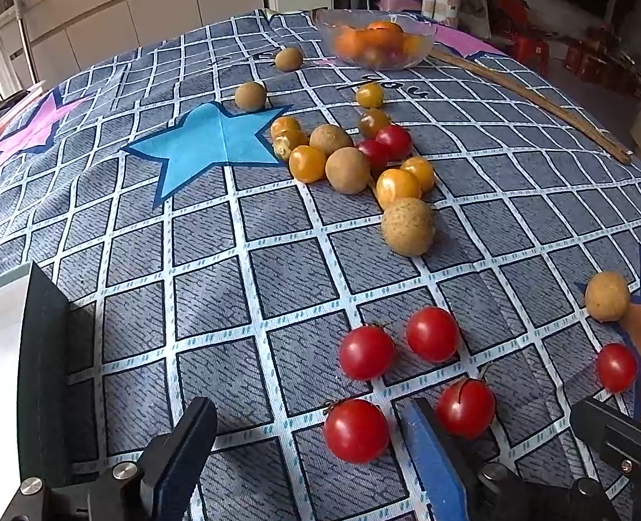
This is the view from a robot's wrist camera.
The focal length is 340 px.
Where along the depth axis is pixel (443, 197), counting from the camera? Roughly 18.7 cm
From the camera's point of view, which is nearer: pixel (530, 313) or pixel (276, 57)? Pixel (530, 313)
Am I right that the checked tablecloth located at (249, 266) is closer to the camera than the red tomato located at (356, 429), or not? No
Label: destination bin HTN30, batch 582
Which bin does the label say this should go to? It should go to bin HTN30.
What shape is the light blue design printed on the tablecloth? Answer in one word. Star
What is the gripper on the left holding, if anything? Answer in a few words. Nothing, it's empty.
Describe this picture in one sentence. Small red and yellow tomatoes and round brown fruits are scattered on a dark checked tablecloth with star patterns, with a bowl of orange items at the back and black gripper parts at the bottom.
